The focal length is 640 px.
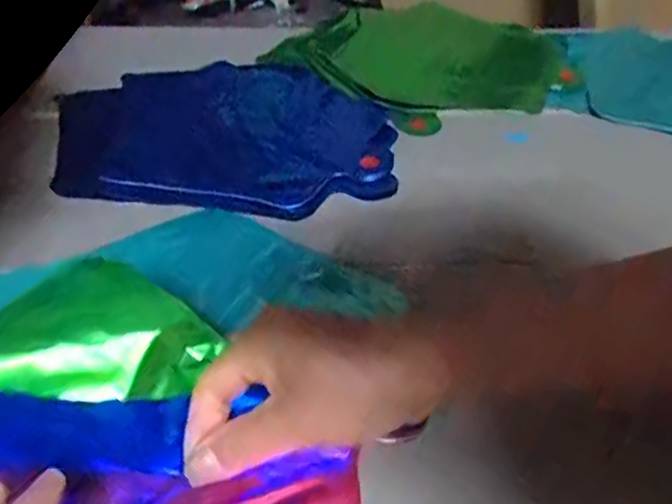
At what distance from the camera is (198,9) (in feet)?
3.571

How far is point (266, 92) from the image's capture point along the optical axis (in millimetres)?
613

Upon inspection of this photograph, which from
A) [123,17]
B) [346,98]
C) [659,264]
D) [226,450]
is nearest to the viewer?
[226,450]

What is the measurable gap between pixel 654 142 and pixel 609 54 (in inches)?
7.99

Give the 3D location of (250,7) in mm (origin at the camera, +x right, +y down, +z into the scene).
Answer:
(-152, -437, 1143)

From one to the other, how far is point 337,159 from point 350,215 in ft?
0.273

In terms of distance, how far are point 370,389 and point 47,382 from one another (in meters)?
0.142

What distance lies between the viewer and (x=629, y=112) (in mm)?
785

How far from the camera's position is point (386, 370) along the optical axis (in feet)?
0.942

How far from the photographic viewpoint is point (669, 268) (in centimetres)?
31.0

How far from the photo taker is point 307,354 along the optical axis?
0.931 feet

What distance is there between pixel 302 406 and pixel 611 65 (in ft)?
2.033

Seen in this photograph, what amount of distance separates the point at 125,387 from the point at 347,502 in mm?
114

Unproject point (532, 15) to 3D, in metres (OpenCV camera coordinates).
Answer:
(0.255, -0.308, 0.835)

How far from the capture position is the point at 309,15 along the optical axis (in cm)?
114.6

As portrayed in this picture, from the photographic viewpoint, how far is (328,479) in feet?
0.968

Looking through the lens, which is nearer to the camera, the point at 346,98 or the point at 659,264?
the point at 659,264

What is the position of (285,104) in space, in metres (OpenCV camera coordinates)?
(-0.046, -0.136, 0.592)

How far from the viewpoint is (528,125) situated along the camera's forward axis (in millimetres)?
571

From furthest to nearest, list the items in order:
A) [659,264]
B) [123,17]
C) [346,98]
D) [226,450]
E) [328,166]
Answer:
[123,17]
[346,98]
[328,166]
[659,264]
[226,450]

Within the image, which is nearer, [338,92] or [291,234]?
[291,234]

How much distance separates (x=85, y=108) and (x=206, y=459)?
1.323 feet

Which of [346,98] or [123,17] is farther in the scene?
[123,17]
